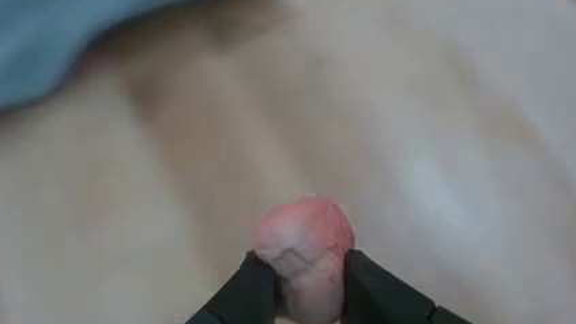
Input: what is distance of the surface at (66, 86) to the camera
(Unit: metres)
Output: 0.197 metres
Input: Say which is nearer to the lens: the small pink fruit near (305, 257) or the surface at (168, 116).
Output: the small pink fruit near (305, 257)
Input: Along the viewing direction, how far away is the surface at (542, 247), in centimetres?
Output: 15.5 centimetres
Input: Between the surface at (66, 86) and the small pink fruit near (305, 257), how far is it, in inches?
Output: 6.1 inches
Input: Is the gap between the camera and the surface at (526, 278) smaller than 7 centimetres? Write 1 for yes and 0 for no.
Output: 0
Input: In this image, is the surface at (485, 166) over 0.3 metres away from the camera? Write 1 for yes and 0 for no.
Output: 0
